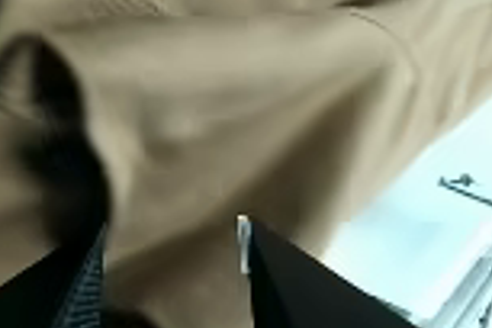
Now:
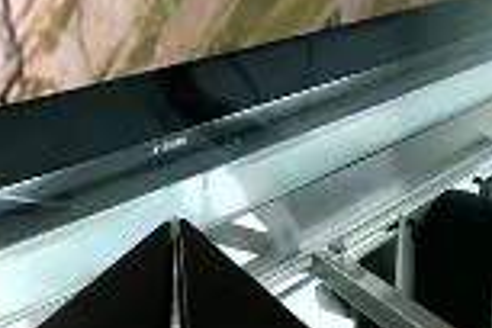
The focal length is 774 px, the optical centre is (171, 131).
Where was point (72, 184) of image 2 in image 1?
out of view
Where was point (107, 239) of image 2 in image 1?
out of view
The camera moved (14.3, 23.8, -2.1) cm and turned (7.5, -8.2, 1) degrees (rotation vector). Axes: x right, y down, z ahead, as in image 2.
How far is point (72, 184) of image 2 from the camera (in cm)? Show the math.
Match in image 1: out of view, so can't triangulate
Depth by eye ≈ 42.2 cm
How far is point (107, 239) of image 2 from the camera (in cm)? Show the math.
Match in image 1: out of view, so can't triangulate
Depth by eye ≈ 43.0 cm
